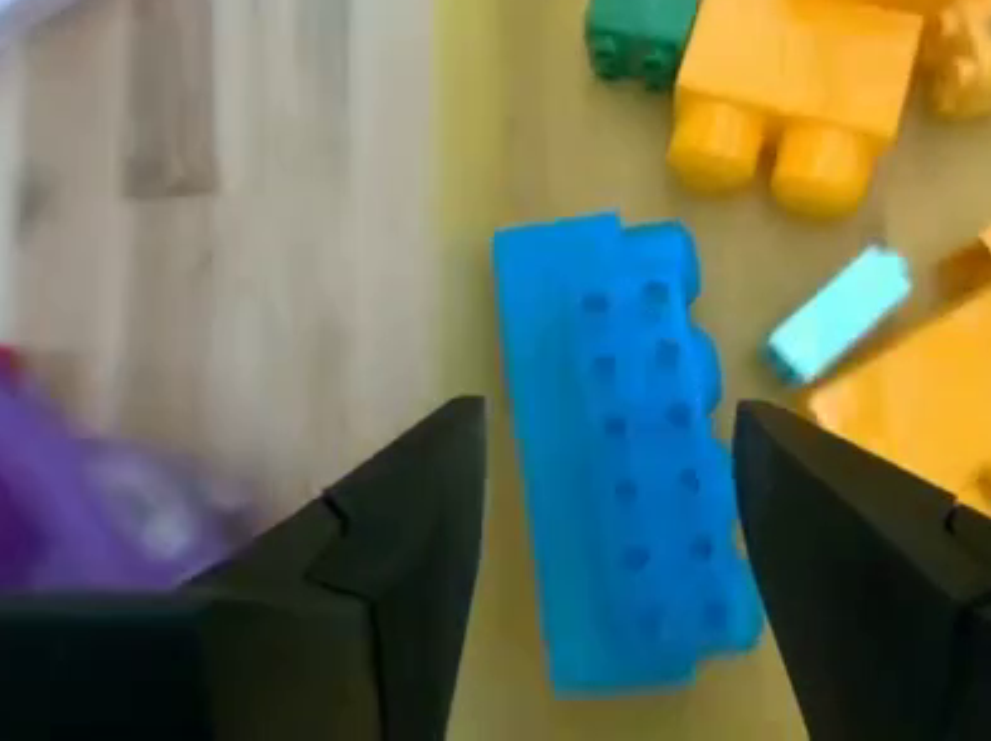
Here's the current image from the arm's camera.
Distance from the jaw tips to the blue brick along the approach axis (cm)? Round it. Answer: 9 centimeters
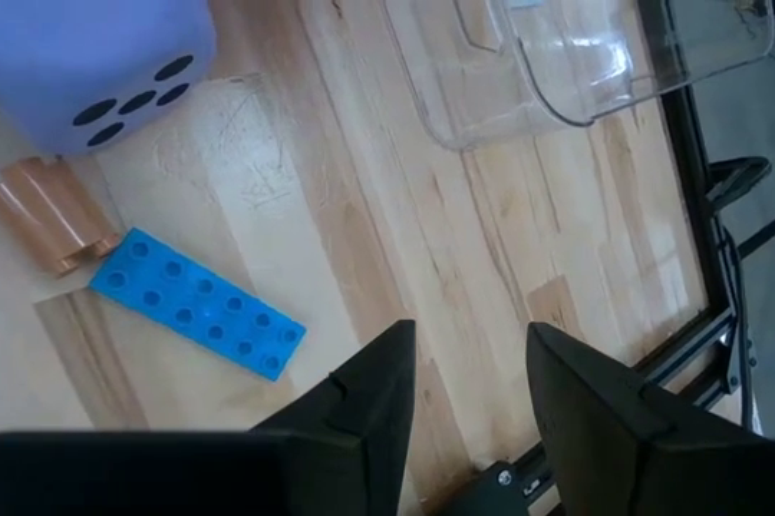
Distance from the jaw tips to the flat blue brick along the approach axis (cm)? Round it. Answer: 11 centimeters
